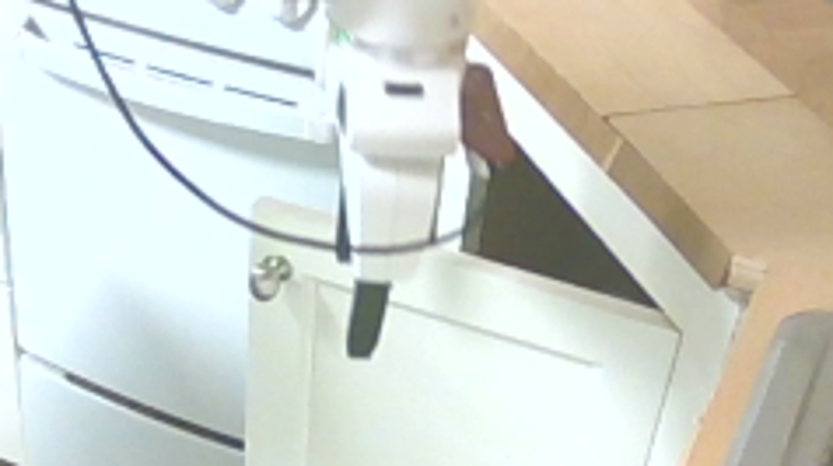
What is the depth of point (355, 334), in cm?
89.8
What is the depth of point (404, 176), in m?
0.769
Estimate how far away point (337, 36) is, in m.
0.783
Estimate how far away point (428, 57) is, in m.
0.773
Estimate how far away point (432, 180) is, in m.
0.770
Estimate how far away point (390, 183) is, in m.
0.769
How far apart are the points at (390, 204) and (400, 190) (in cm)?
1.0
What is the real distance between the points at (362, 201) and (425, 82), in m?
0.076
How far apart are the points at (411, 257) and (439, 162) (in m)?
0.057
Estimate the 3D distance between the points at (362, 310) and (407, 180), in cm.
13.1
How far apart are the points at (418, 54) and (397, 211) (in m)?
0.088
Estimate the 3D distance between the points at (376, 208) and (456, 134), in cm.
6.0
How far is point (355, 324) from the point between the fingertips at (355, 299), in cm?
5.5
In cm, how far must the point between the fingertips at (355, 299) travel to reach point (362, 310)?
6.4
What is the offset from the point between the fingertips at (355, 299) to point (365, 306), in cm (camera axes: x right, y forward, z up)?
0.3, -6.6, -0.7
